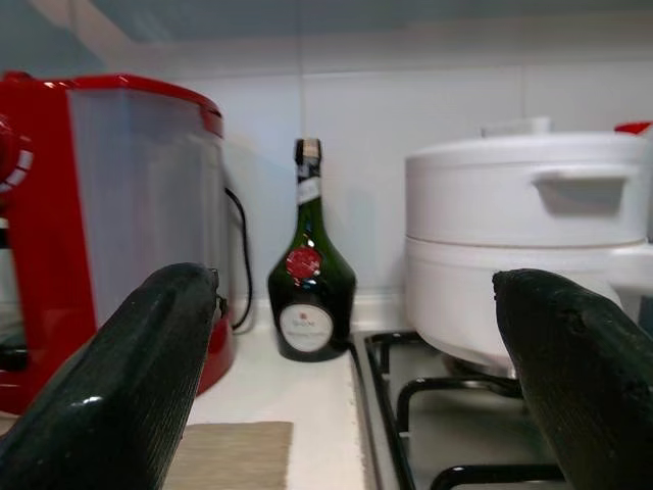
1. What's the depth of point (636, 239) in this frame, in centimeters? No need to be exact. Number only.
29
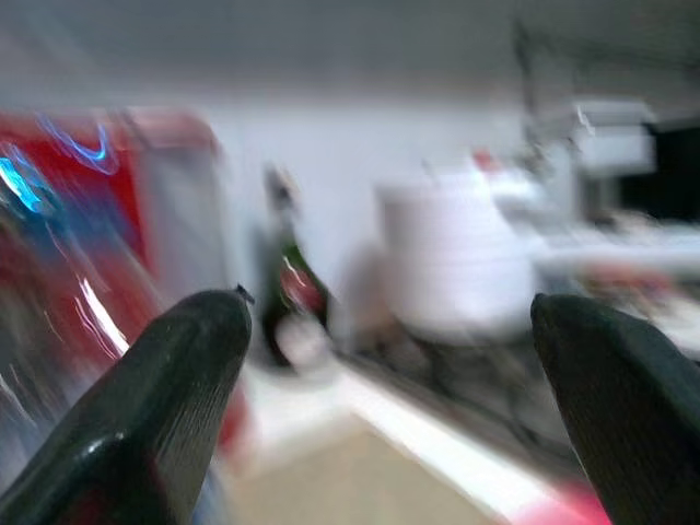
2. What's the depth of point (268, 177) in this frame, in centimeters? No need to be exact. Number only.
52
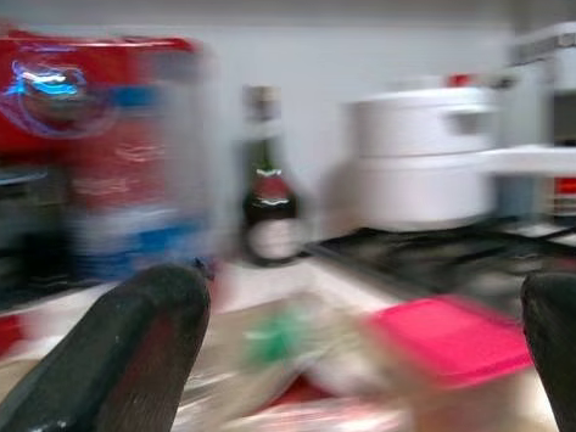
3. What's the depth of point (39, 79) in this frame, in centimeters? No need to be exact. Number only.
44
